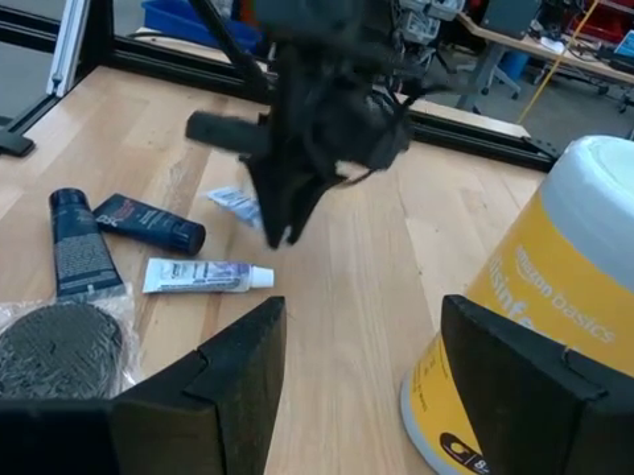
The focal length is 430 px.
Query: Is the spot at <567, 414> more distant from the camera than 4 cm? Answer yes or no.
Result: yes
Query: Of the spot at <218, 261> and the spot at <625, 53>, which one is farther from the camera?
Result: the spot at <625, 53>
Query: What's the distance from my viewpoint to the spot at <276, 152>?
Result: 29.4 cm
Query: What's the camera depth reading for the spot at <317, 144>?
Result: 30.5 cm
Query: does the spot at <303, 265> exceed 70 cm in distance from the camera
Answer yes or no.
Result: no
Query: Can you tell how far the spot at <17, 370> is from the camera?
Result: 25.7 cm
